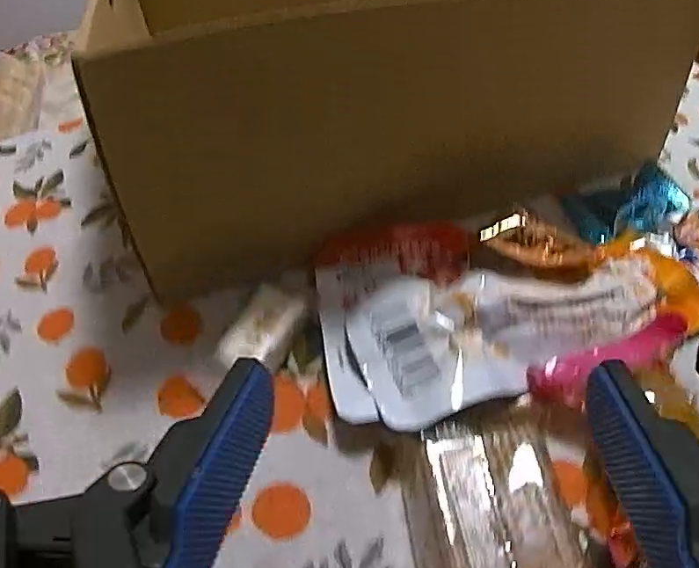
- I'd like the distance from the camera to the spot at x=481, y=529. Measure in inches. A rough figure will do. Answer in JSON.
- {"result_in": 6}
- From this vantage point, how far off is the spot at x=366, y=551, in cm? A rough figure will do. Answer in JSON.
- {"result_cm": 17}
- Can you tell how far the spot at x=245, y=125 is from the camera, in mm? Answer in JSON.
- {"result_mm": 183}
